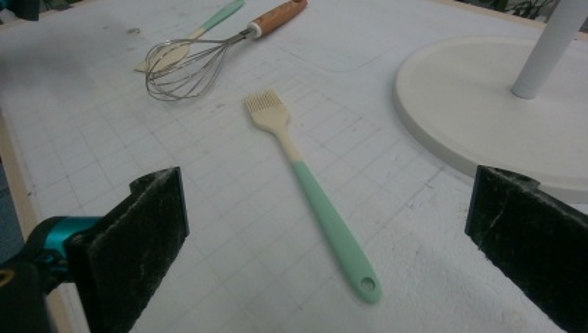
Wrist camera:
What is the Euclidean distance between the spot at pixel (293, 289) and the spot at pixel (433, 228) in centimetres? 9
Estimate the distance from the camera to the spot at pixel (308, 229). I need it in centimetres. 19
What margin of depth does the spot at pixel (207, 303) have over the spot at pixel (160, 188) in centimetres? 9
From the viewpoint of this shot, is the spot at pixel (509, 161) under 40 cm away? yes
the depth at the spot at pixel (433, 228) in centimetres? 19
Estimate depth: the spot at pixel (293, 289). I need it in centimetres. 17
